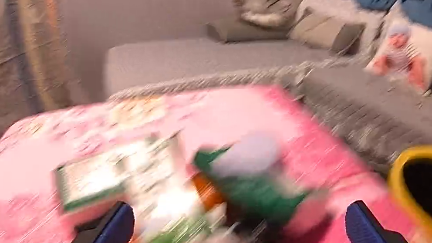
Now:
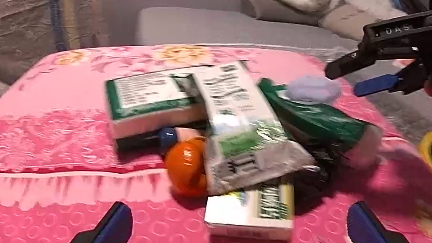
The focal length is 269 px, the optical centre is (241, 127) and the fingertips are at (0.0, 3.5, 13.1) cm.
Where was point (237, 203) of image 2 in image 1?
out of view
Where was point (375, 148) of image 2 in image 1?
[322, 207]
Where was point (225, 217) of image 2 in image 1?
out of view
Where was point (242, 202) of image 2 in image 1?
out of view
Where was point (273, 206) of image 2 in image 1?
out of view
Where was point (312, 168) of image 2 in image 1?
out of view
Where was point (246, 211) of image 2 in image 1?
out of view
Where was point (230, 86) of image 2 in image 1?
[158, 173]
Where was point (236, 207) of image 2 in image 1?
out of view
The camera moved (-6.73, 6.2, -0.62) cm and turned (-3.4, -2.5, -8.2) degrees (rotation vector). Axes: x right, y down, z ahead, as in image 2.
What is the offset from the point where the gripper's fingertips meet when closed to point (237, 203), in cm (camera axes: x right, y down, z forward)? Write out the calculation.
Match in image 1: out of view, so can't triangulate
Depth ≈ 21.0 cm
Right of the camera ≈ -0.3 cm
Down from the camera ≈ 6.1 cm
Offset = (right, down, depth) − fingertips = (-0.3, 6.1, 21.0) − (0.0, 3.5, 13.1) = (-0.3, 2.6, 7.9) cm
Between the fingers? no
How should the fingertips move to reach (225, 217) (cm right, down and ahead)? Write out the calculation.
Match in image 1: out of view, so can't triangulate
Depth ≈ 20.1 cm
Right of the camera ≈ -1.2 cm
Down from the camera ≈ 7.0 cm
Offset = (right, down, depth) − fingertips = (-1.2, 7.0, 20.1) − (0.0, 3.5, 13.1) = (-1.2, 3.5, 7.0) cm
Between the fingers? no
